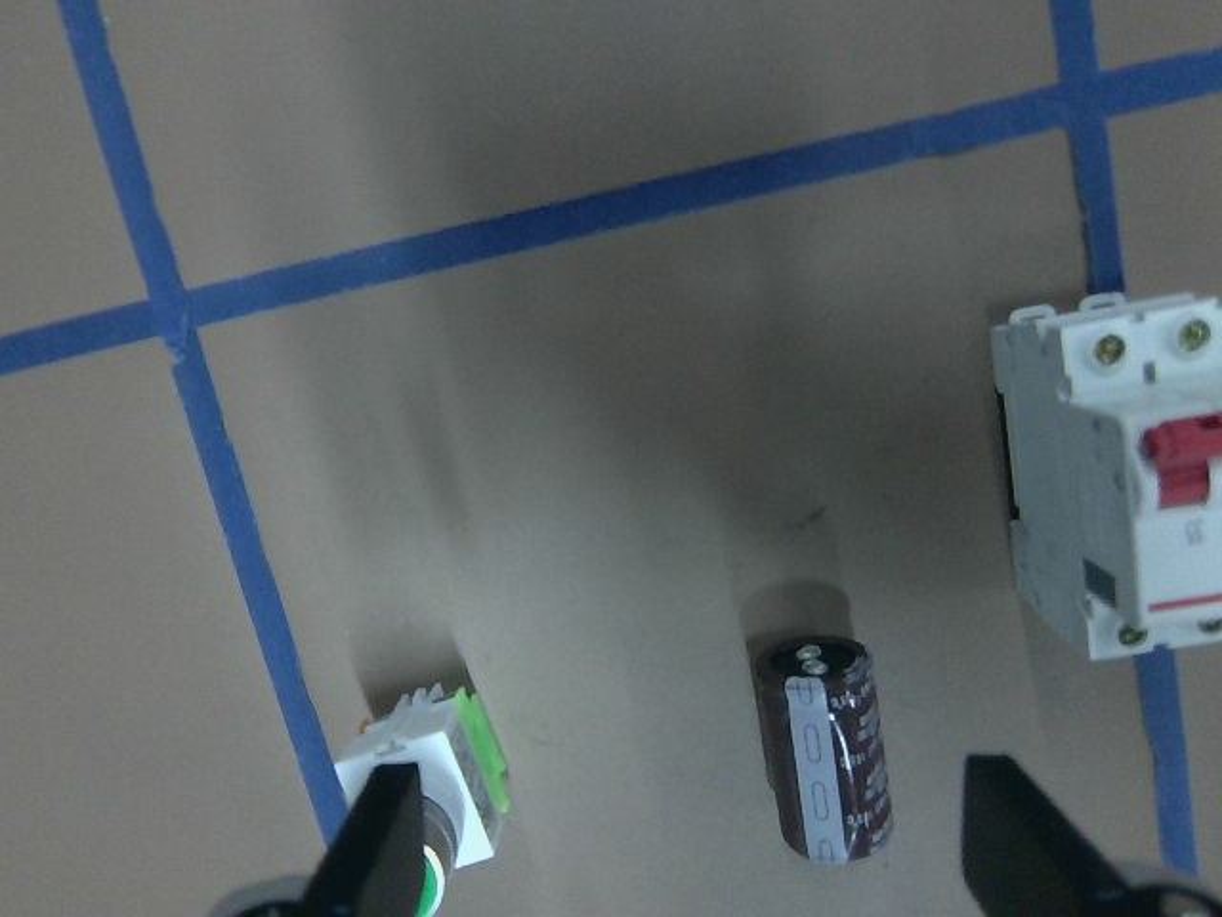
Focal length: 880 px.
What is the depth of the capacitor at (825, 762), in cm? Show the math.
Real size ≈ 5.6 cm
Edge pixels: (809, 636), (839, 862)
Size in the image = √((839 - 809)² + (862 - 636)²) = 228 px
Distance from the camera = focal length · real size / size in the image = 880 · 5.6 / 228 = 21.6 cm
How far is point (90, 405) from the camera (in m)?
0.235
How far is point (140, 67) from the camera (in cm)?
21.8
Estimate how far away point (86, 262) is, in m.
0.228
